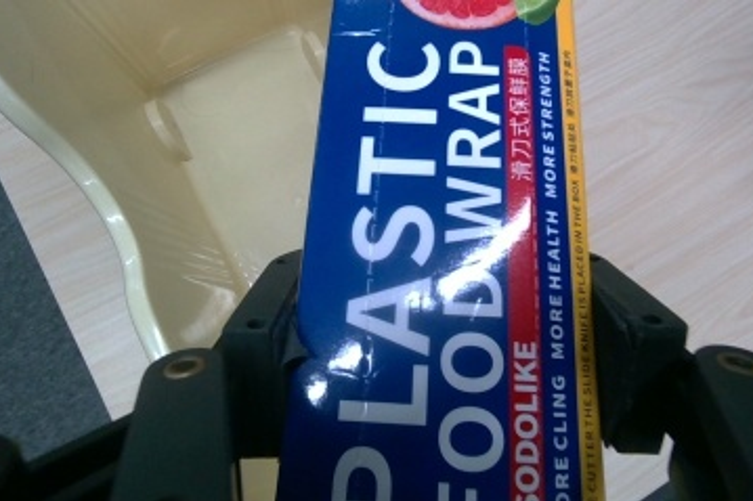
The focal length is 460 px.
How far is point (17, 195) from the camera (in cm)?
35.2
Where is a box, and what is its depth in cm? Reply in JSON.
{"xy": [443, 399], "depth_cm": 7.4}
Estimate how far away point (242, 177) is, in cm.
36.0
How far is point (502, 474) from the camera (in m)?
0.070
